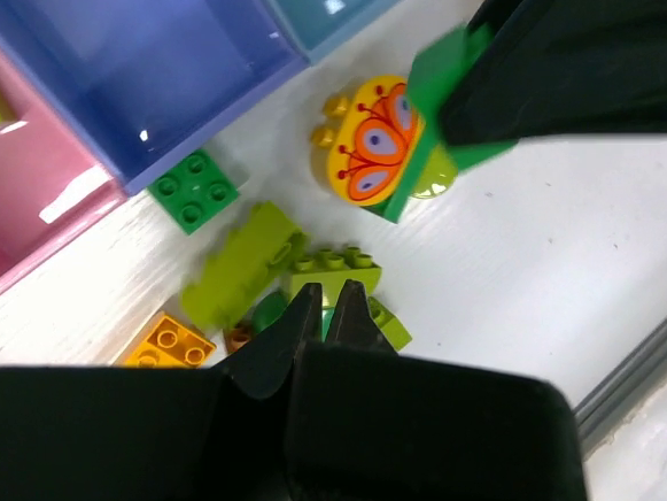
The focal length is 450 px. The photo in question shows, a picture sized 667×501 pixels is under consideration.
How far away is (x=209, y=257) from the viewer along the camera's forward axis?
0.233 m

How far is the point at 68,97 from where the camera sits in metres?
0.152

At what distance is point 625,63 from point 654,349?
1.145ft

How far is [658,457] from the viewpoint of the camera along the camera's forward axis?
39.5 centimetres

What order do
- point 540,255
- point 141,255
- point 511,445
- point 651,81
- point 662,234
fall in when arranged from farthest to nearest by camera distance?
point 662,234 > point 540,255 > point 141,255 > point 651,81 > point 511,445

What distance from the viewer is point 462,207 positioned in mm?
273

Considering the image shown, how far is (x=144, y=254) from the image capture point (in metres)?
0.222

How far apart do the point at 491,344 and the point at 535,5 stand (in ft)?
0.818

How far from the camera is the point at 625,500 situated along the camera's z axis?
0.396 m

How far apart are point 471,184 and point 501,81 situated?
6.51 inches

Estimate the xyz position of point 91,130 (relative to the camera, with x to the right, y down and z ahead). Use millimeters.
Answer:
(-80, -40, 147)

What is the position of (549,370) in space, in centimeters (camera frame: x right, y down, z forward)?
(15.9, 8.9, 33.3)

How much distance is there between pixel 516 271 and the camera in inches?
11.79

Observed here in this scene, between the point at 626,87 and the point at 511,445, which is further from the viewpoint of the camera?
the point at 626,87

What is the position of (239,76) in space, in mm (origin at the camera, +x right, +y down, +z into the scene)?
(-45, -82, 212)

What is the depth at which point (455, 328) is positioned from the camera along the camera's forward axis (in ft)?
0.968

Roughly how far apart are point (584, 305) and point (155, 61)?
0.318m

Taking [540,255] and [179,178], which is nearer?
[179,178]

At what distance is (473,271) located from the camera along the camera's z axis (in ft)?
0.946

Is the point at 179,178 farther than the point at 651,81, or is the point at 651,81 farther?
the point at 179,178

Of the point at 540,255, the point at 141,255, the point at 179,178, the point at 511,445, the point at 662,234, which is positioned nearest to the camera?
the point at 511,445

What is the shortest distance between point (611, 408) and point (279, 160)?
33.2 centimetres
